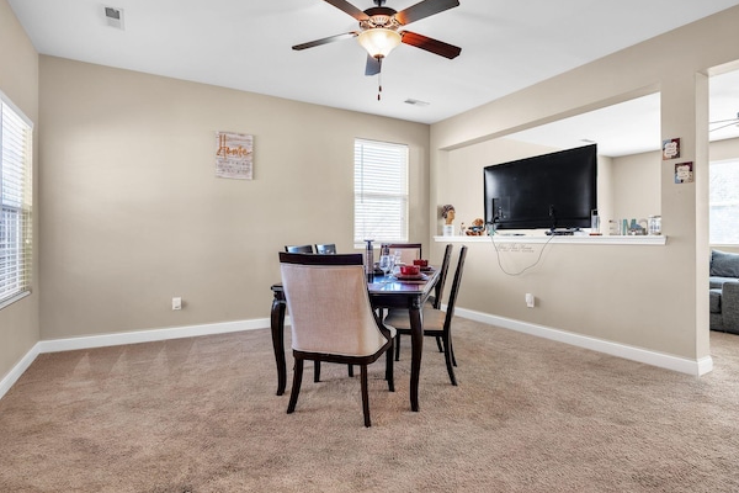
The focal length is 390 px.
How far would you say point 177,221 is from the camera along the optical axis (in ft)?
12.6

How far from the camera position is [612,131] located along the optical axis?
5.86 meters

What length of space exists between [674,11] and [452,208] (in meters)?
3.00

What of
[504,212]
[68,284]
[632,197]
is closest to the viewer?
[68,284]

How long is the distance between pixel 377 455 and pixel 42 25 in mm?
3734

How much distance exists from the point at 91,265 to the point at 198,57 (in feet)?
6.86

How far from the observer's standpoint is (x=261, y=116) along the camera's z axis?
4246mm

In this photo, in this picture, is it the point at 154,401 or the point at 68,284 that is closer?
the point at 154,401

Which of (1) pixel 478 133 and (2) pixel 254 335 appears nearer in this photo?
(2) pixel 254 335

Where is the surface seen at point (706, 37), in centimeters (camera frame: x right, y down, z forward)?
(237, -147, 273)

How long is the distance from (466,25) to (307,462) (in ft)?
9.84

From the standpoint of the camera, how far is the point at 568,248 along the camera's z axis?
3745mm

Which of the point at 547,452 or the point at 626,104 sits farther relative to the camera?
the point at 626,104

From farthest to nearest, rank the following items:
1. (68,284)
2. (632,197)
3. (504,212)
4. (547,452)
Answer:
1. (632,197)
2. (504,212)
3. (68,284)
4. (547,452)

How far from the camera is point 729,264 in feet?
16.8

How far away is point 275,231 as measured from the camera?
4.32m

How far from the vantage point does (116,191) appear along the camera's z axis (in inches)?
140

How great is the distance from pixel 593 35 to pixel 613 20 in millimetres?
202

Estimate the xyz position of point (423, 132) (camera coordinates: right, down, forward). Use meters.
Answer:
(0.75, -1.59, 5.39)

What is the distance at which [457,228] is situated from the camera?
5.92 metres

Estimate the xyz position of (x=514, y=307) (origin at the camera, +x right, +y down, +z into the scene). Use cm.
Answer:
(160, 67, 427)

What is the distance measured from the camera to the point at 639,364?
3083 mm

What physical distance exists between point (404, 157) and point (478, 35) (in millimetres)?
2322
